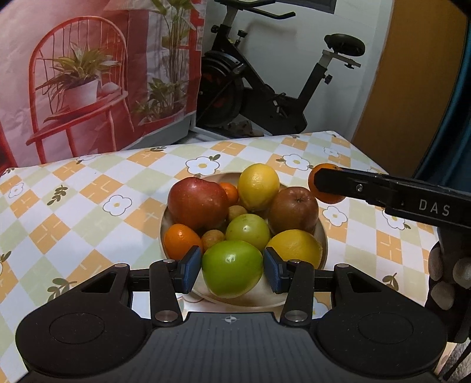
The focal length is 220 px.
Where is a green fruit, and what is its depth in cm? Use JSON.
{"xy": [231, 265], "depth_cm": 14.2}
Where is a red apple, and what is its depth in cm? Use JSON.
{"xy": [198, 204], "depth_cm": 22.5}
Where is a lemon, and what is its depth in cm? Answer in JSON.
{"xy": [296, 244], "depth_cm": 19.6}
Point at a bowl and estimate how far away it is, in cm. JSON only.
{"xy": [260, 298], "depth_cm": 18.9}
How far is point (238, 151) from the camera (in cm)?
41.5
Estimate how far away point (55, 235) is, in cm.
22.2
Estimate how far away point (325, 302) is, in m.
0.21
